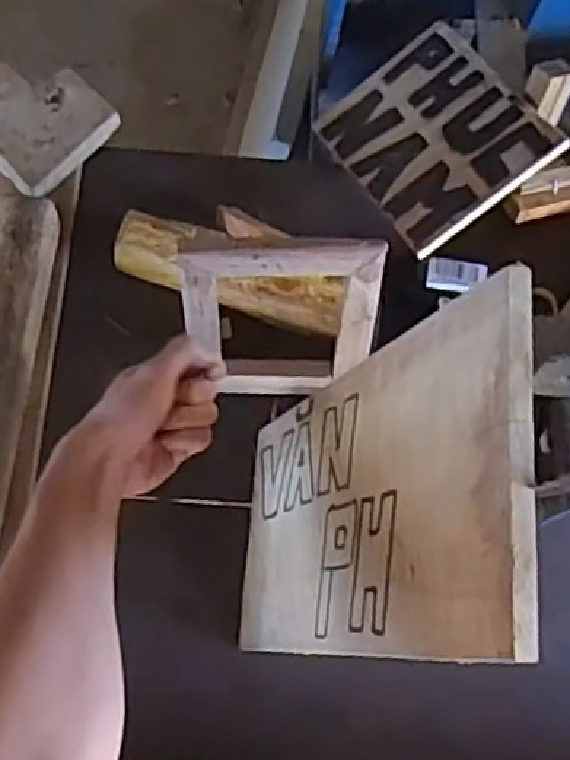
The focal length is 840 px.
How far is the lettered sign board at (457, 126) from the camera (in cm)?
74.9
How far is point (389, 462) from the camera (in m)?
0.516
